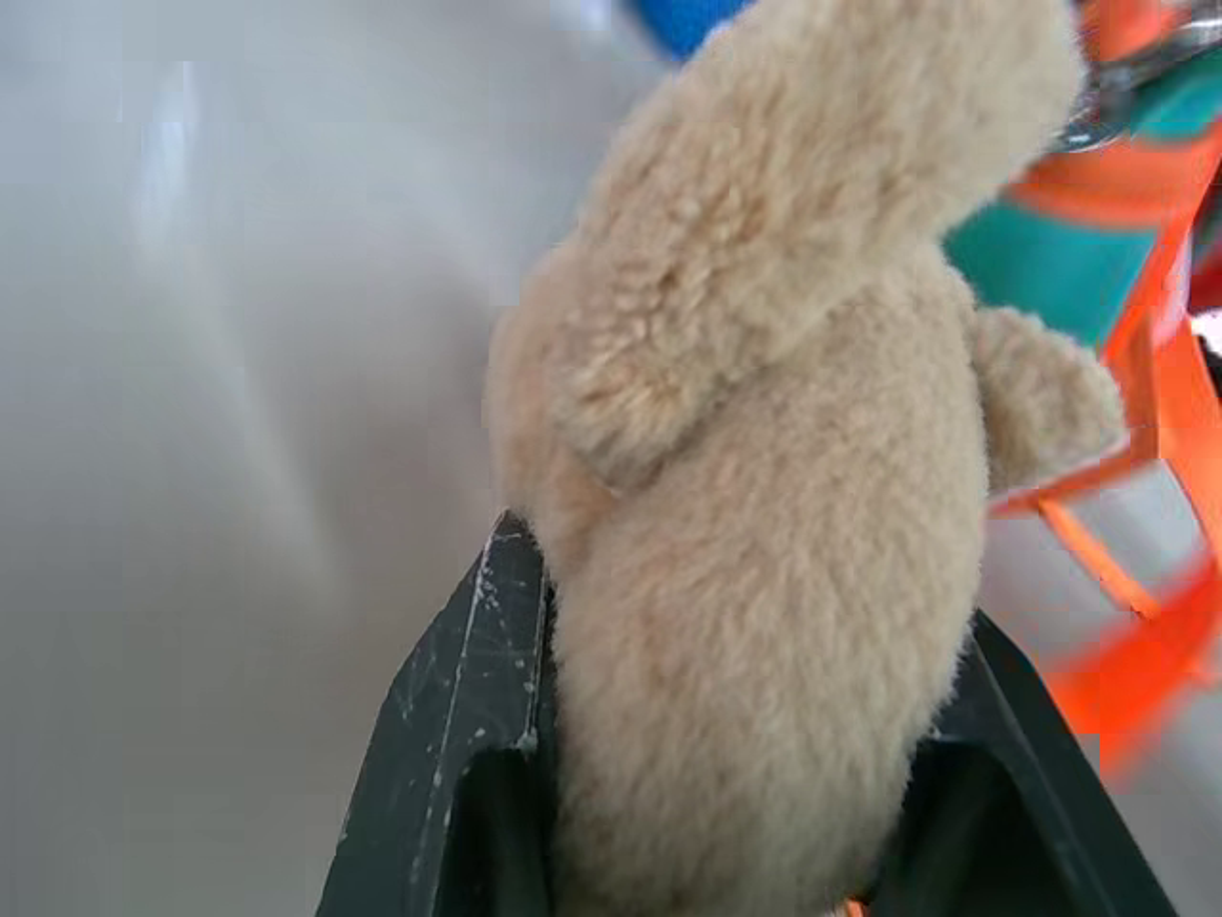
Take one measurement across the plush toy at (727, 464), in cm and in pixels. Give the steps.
Physical size ≈ 6.2 cm
Edges: (501, 491), (1121, 419)
Size in the image = √((1121 - 501)² + (491 - 419)²) = 624 px
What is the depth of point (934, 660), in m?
0.059
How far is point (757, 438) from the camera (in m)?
0.061
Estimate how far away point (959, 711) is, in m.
0.060
